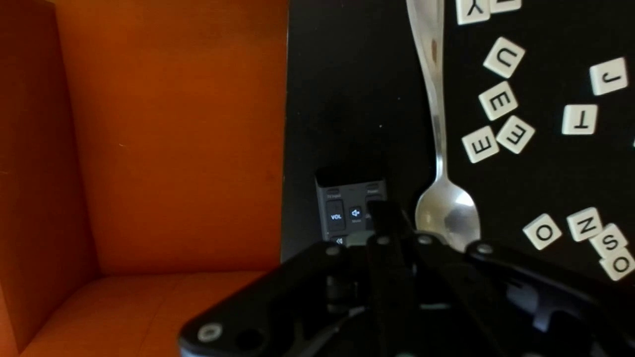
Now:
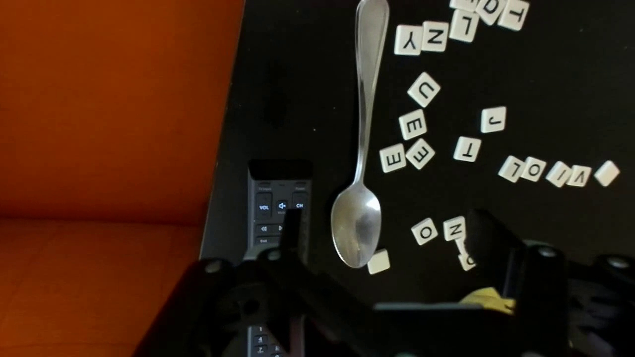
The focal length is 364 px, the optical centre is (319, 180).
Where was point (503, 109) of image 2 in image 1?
[619, 61]
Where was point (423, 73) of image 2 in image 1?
[499, 38]
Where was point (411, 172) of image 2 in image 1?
[507, 158]
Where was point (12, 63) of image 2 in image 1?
[134, 139]
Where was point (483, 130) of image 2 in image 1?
[597, 92]
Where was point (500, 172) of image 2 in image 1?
[634, 143]
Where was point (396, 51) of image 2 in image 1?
[459, 21]
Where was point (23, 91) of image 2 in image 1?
[143, 161]
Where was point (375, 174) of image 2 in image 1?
[462, 166]
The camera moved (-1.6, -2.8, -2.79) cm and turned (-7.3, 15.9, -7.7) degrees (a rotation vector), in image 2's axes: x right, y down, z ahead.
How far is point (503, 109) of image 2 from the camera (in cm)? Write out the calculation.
Same point in image 1: (619, 61)
Lens distortion: small
Without the rotation = (619, 61) rotated by (7.3, -15.9, 7.7) degrees = (499, 63)
Shift in y = 63 − 109 = -46 px
Pixels from centre = 63 − 180 = -117 px
Depth = (focal length × move down − pixels from centre × move ahead) / shift = (364 × (-2.8) − (-117) × (-2.79)) / (-46) = (-1019.2 − 326.43) / (-46) = -1345.63 / (-46) = 29.3 cm
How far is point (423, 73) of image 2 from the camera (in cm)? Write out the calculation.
Same point in image 1: (499, 38)
Lens distortion: small
Without the rotation = (499, 38) rotated by (7.3, -15.9, 7.7) degrees = (411, 17)
Shift in y = 17 − 73 = -56 px
Pixels from centre = 17 − 180 = -163 px
Depth = (focal length × move down − pixels from centre × move ahead) / shift = (364 × (-2.8) − (-163) × (-2.79)) / (-56) = (-1019.2 − 454.77) / (-56) = -1473.97 / (-56) = 26.3 cm
